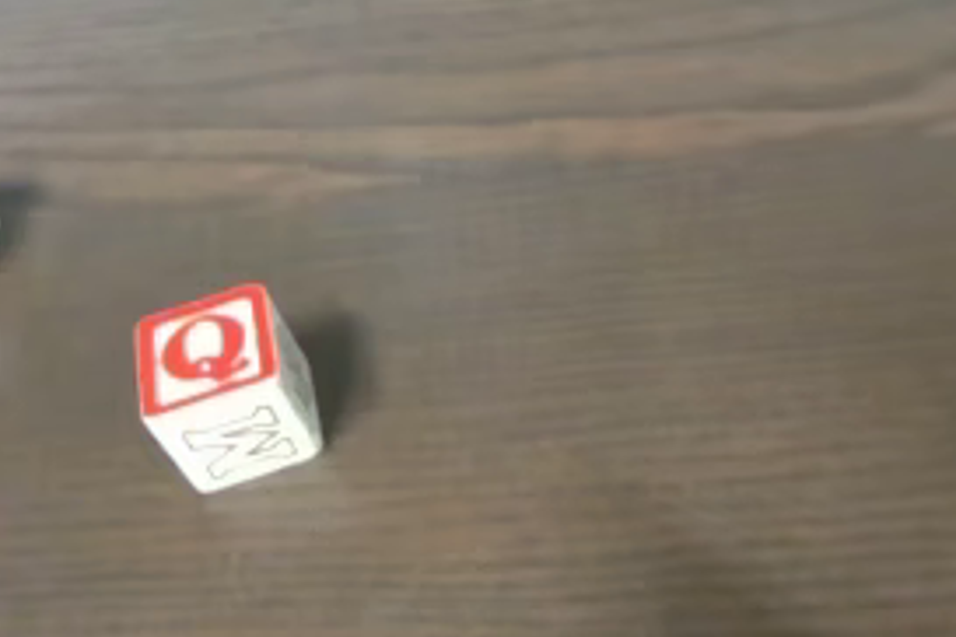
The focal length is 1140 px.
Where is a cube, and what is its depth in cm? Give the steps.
Pixel: (229, 400)
Opposite edges: (196, 303), (251, 477)
Size in the image = √((251 - 196)² + (477 - 303)²) = 182 px
Physical size ≈ 4.1 cm
Distance from the camera = focal length · physical size / size in the image = 1140 · 4.1 / 182 = 25.7 cm
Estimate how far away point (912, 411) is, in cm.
25.1
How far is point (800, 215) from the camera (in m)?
0.292
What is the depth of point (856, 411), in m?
0.253
